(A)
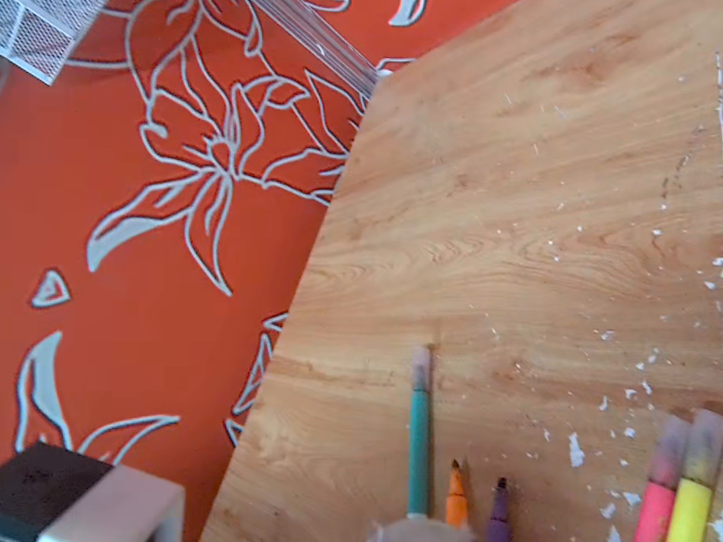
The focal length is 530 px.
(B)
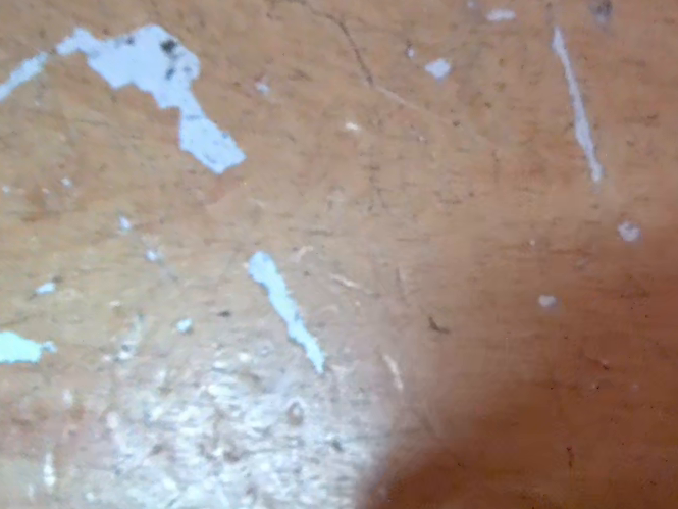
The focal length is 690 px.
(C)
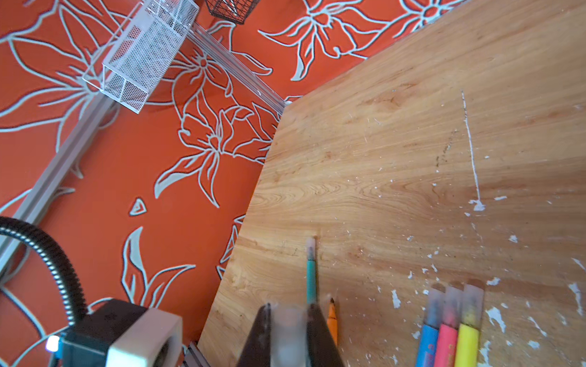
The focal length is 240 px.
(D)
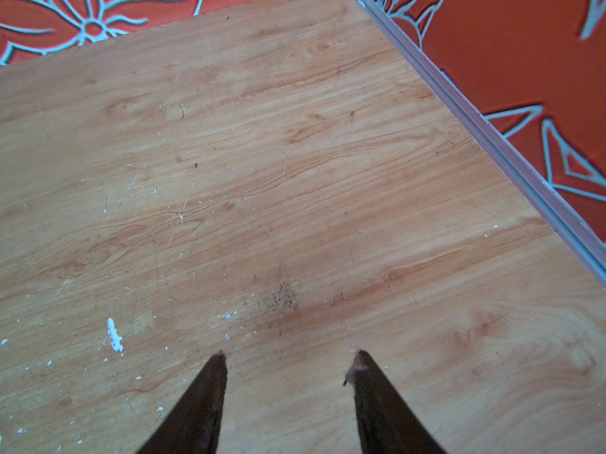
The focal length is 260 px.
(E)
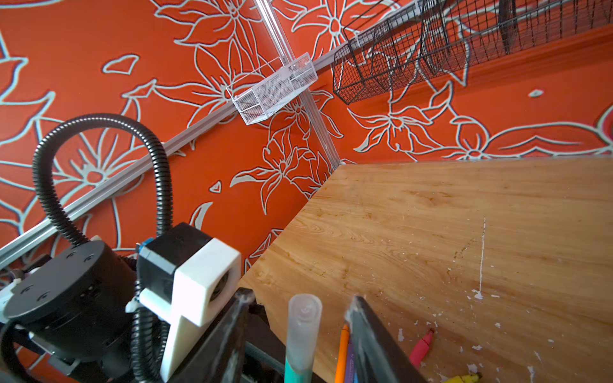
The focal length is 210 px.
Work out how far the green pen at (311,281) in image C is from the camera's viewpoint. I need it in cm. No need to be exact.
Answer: 40
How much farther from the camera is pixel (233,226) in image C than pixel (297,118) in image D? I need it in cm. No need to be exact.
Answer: 44
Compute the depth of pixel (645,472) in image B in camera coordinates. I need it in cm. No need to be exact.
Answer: 9
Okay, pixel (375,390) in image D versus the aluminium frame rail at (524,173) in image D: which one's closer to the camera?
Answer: pixel (375,390) in image D
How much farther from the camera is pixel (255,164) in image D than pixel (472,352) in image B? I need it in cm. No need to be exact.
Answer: 16
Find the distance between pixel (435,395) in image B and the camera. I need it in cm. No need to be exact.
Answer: 10
